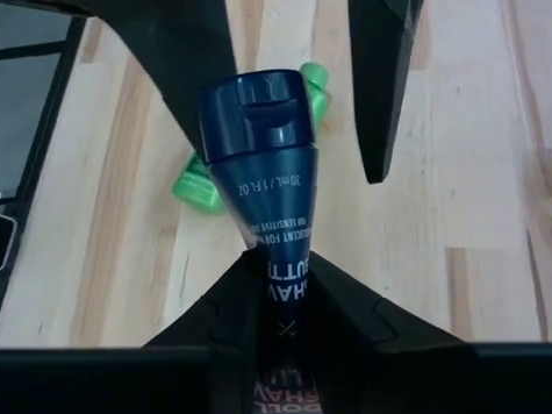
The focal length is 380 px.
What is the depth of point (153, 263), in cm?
27.1
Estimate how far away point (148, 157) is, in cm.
30.5
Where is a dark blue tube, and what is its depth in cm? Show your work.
Location: (256, 118)
Edges: (248, 73), (285, 336)
Span in the image = √((285 − 248)² + (336 − 73)²) = 266 px
Real span ≈ 6.0 cm
Distance = focal length × real span / span in the image = 380 × 6.0 / 266 = 8.6 cm
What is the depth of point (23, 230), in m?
0.312
